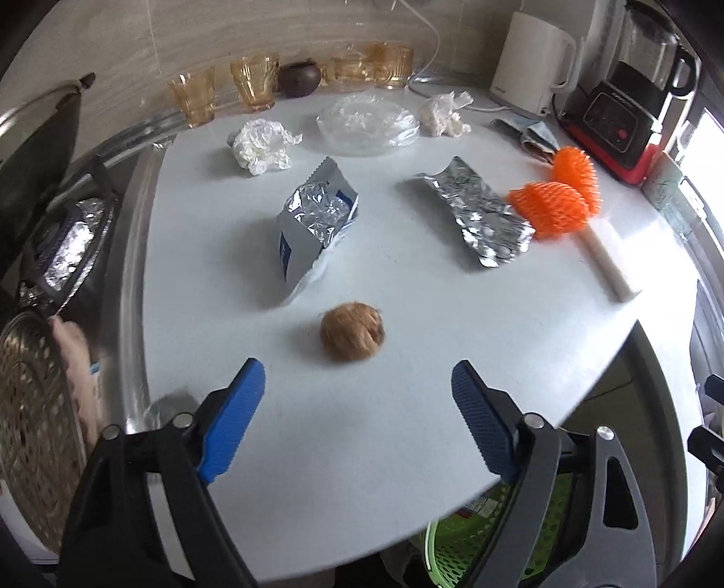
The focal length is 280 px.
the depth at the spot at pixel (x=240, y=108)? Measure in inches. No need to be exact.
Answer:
Estimated at 14 in.
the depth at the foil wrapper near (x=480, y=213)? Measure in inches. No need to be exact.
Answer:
Estimated at 9 in.
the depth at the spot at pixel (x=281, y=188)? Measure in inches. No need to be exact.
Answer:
Estimated at 9 in.
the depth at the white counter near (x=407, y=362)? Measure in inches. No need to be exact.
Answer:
Estimated at 6 in.
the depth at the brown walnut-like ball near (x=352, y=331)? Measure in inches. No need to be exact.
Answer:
Estimated at 6 in.
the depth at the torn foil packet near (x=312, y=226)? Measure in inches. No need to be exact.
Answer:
Estimated at 6 in.
